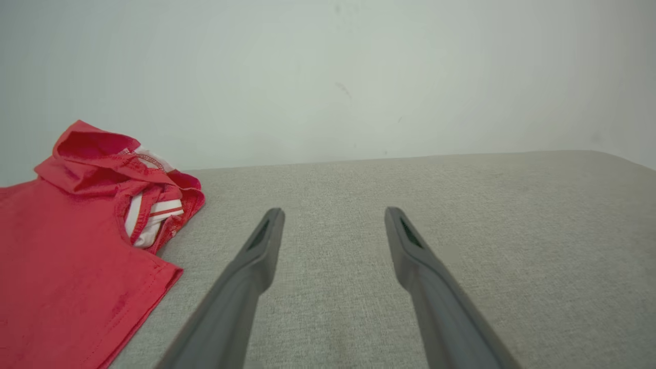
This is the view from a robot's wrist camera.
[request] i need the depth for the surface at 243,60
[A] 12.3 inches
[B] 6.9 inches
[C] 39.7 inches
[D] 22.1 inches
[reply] [D] 22.1 inches
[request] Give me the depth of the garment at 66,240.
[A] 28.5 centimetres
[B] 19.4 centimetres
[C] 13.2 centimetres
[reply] [B] 19.4 centimetres
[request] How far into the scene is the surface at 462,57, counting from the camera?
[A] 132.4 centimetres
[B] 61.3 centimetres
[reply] [B] 61.3 centimetres
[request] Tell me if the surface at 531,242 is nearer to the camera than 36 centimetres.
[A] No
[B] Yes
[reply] [B] Yes
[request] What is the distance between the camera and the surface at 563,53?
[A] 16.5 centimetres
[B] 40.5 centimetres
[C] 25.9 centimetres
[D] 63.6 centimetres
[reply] [D] 63.6 centimetres
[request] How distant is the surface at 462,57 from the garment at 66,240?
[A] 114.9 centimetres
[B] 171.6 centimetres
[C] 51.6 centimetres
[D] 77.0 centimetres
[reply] [D] 77.0 centimetres
